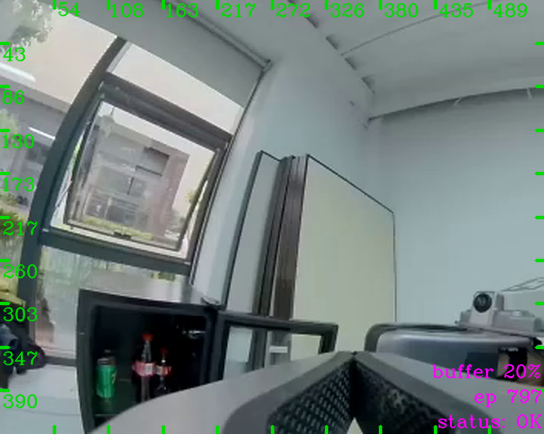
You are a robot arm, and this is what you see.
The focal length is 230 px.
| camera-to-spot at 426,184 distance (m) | 1.387 |
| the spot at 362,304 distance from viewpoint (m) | 1.126 |
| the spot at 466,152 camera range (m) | 1.197 |
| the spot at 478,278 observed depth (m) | 0.927 |
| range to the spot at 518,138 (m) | 0.914 |
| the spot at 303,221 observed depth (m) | 1.044 |
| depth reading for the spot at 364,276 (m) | 1.191 |
